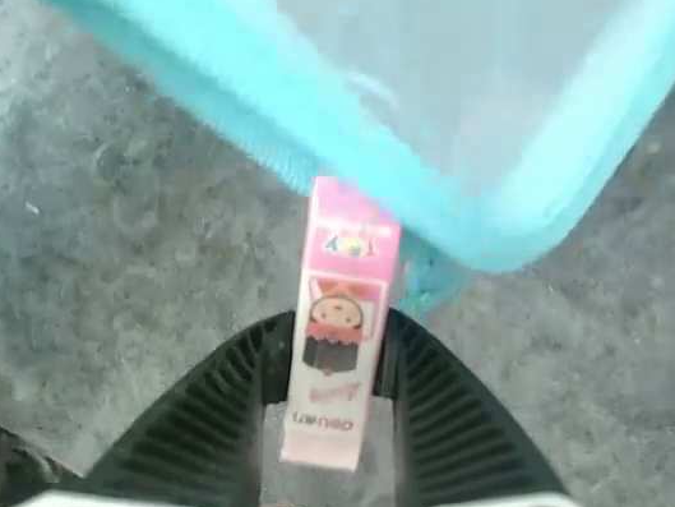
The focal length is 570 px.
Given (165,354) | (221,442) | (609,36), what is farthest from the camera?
(165,354)

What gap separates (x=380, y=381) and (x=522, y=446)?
1.45 inches

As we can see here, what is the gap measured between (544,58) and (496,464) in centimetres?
13.3

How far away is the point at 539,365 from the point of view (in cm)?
22.1

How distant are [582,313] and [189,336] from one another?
0.148 metres

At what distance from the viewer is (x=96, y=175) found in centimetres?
20.0

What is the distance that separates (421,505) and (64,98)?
0.558 feet

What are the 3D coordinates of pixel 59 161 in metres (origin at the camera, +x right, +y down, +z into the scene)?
(-0.093, -0.031, 0.199)

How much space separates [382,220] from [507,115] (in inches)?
3.71

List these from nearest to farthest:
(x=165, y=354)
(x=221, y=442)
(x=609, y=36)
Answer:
(x=221, y=442) < (x=609, y=36) < (x=165, y=354)

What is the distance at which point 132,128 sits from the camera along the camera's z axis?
193 millimetres

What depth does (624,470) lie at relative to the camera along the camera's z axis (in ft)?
0.786

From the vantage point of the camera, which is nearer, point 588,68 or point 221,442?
point 221,442

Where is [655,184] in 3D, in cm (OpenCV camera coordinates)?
(10.7, -2.3, 18.9)

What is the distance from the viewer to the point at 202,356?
228 mm

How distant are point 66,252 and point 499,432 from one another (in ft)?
0.569

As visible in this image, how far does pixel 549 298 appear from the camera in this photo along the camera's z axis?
209 mm

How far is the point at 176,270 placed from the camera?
0.213m

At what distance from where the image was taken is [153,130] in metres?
0.193

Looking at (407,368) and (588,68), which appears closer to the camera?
(407,368)

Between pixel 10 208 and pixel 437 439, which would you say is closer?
pixel 437 439

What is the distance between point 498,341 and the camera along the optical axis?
218 mm

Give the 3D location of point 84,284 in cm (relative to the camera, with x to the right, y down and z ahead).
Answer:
(-9.2, 1.1, 21.8)
